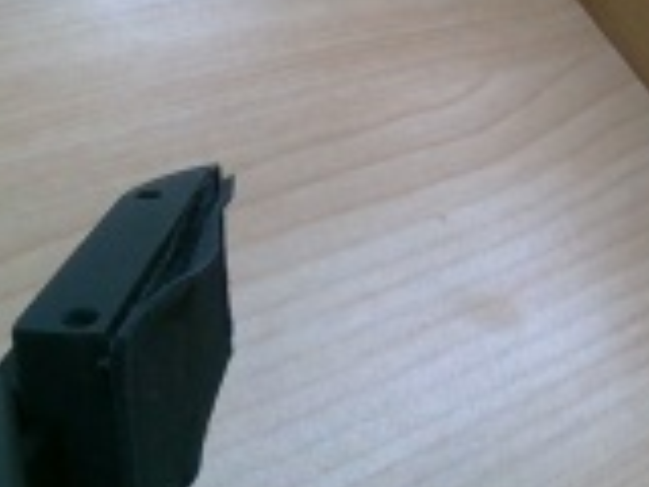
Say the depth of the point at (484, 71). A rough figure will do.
I'd estimate 21cm.
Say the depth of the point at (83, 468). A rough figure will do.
I'd estimate 7cm.
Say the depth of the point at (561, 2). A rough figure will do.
I'd estimate 22cm.
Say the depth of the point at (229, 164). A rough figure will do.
I'd estimate 19cm.
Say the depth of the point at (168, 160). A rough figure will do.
I'd estimate 19cm.
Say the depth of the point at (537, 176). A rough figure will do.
I'd estimate 19cm.
